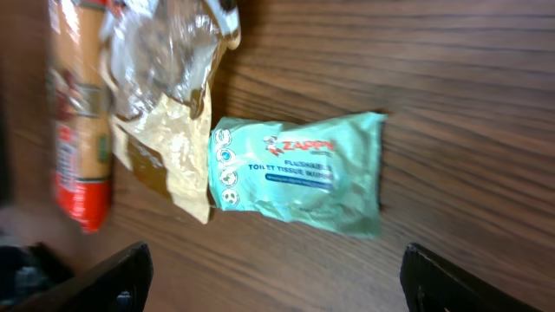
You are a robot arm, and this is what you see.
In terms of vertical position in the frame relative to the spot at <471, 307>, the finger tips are further up.
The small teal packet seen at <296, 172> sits 92 mm from the gripper's fingertips.
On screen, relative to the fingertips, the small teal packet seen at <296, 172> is higher.
